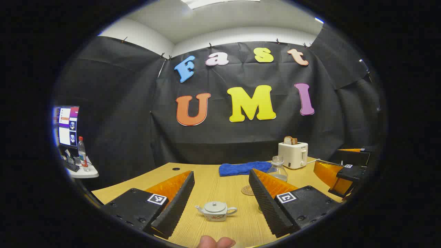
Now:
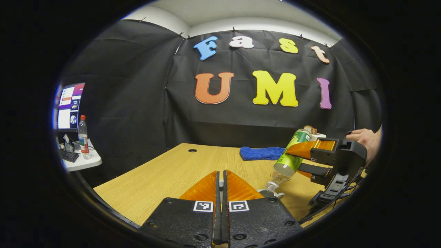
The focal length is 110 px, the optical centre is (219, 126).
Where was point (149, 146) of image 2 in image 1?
[140, 166]
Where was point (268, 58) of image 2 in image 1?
[243, 73]
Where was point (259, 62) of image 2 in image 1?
[233, 79]
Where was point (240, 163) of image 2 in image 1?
[216, 179]
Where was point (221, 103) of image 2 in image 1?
[200, 124]
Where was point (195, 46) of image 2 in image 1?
[176, 67]
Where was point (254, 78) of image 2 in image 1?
[229, 95]
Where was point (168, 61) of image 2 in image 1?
[152, 85]
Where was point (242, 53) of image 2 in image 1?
[218, 71]
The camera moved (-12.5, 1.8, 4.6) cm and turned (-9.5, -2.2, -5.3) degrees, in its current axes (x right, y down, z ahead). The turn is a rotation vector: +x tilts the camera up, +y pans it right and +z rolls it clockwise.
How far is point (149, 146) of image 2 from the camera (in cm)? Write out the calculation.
Match in image 1: (140, 166)
Lens distortion: too large to triangulate
Depth by eye ≈ 75.2 cm
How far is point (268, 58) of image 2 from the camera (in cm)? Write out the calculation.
Match in image 1: (243, 73)
Lens distortion: too large to triangulate
Depth by eye ≈ 70.4 cm
